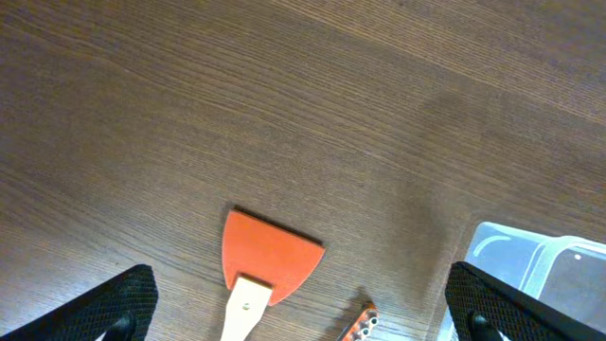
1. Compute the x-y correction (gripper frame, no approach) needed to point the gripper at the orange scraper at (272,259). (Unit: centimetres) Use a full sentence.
Move the gripper 3.0 centimeters to the left and 13.1 centimeters down.
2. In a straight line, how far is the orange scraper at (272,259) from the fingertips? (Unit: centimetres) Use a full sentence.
The gap from the gripper tips to the orange scraper at (272,259) is around 20.5 centimeters.
